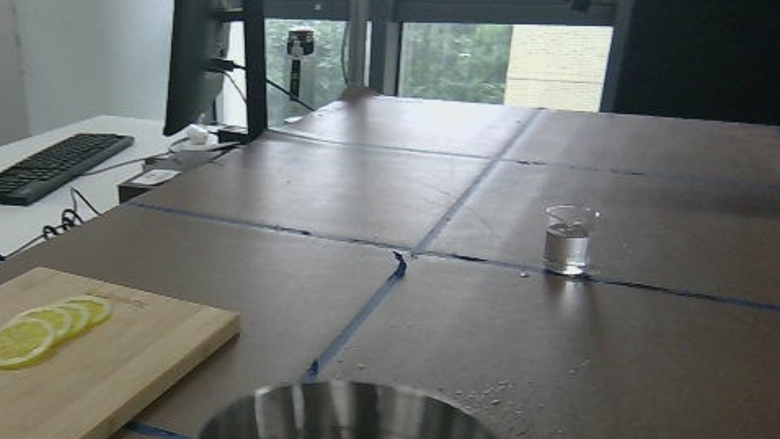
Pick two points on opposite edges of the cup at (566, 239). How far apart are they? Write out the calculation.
True span ≈ 4.3 cm
Opposite edges: (546, 239), (588, 240)
Span in the image = √((588 − 546)² + (240 − 239)²) = 42 px
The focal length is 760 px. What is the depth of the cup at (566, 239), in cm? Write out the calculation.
Distance from the camera = focal length × true span ÷ span in the image = 760 × 4.3 ÷ 42 = 77.8 cm
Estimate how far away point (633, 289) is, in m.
0.746
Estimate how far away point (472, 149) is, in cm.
127.1
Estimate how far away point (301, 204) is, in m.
1.026
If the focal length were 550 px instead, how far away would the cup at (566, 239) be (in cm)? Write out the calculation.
Distance from the camera = focal length × true span ÷ span in the image = 550 × 4.3 ÷ 42 = 56.3 cm
